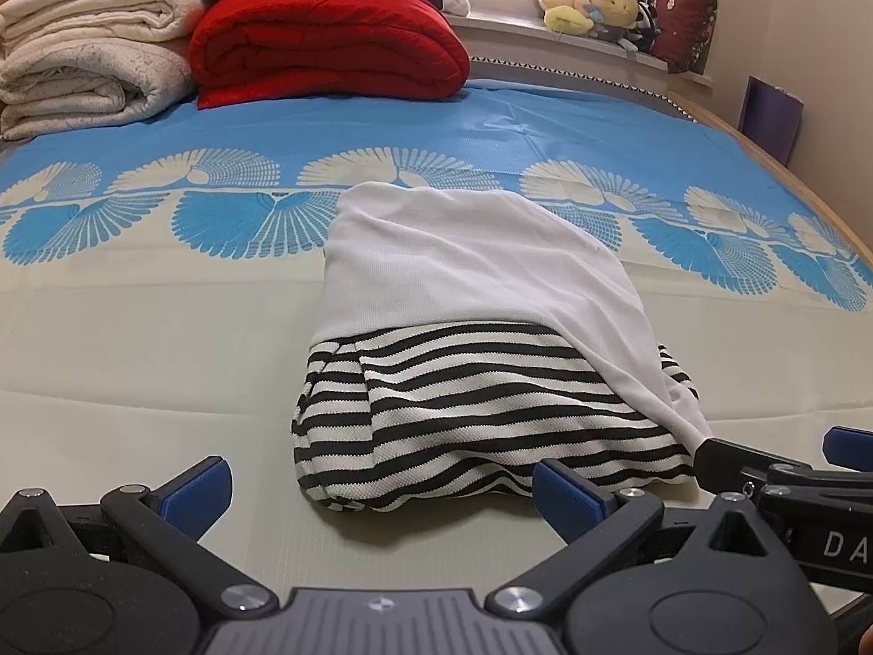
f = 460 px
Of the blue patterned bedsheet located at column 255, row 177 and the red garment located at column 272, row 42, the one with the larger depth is the red garment.
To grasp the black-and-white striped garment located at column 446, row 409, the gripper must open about 10.1 cm.
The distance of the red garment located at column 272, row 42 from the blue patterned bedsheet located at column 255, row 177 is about 39.4 cm.
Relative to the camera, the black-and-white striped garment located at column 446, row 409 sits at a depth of 24.0 cm.
